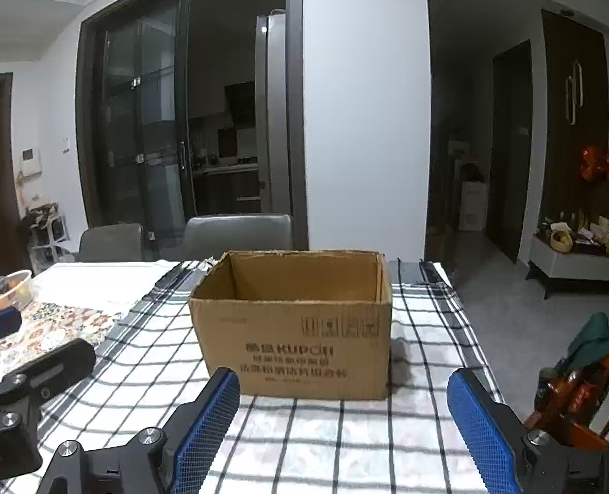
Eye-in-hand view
Q: distance between the spot at x=227, y=37 and the spot at x=217, y=160 in m?
approx. 1.63 m
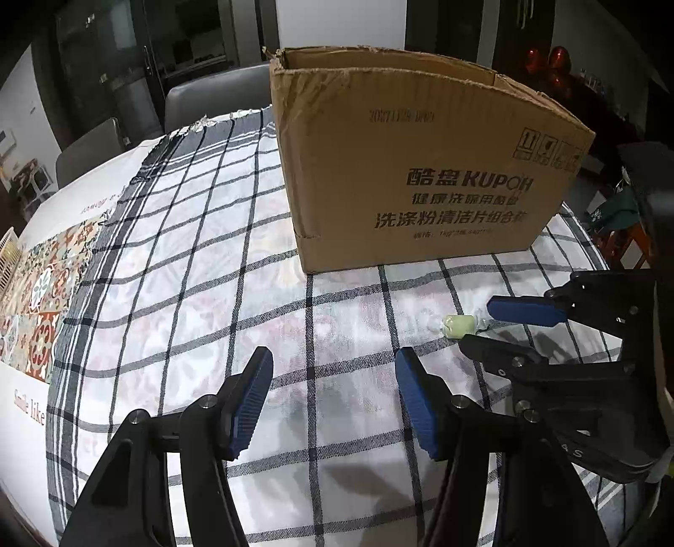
Q: distance between the box @ x=421, y=168 and the spot at x=287, y=304 in m?
approx. 0.13 m
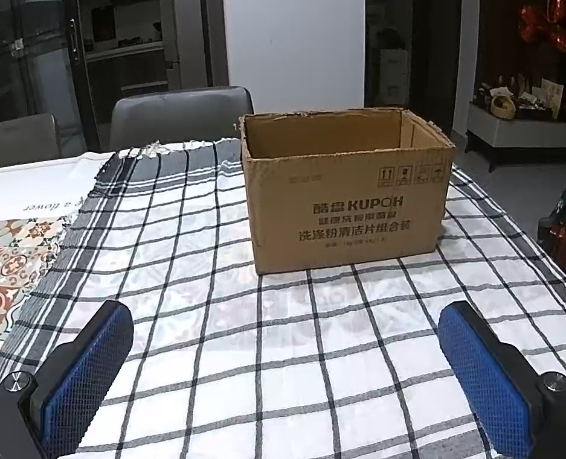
Q: distance between the cloth @ x=265, y=367 and the box @ x=347, y=192 in m?
approx. 0.20 m
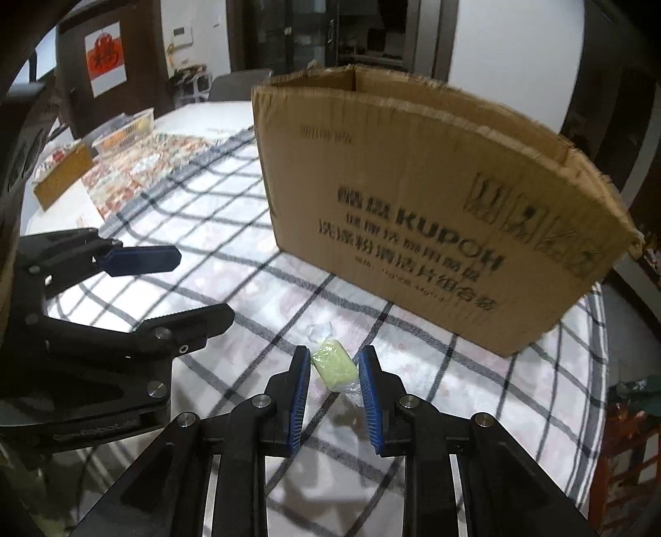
Q: distance between the pale green wrapped candy @ x=334, y=366 and the checked tablecloth @ x=230, y=264 in m?
approx. 0.14 m
